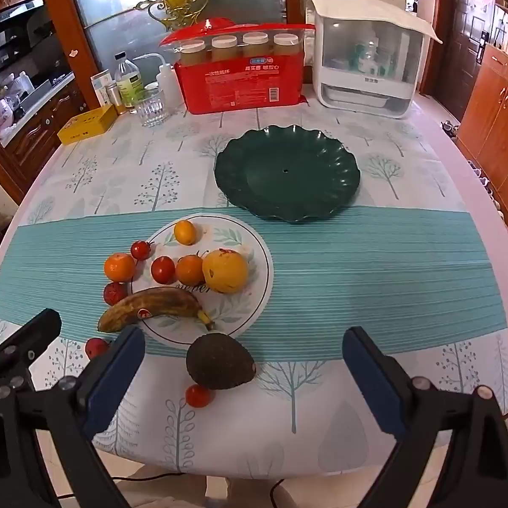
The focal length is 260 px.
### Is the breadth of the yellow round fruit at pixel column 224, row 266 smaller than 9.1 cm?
Yes

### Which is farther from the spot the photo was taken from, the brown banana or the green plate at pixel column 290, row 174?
green plate

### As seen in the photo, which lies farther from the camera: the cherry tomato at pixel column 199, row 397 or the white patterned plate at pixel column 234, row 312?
white patterned plate

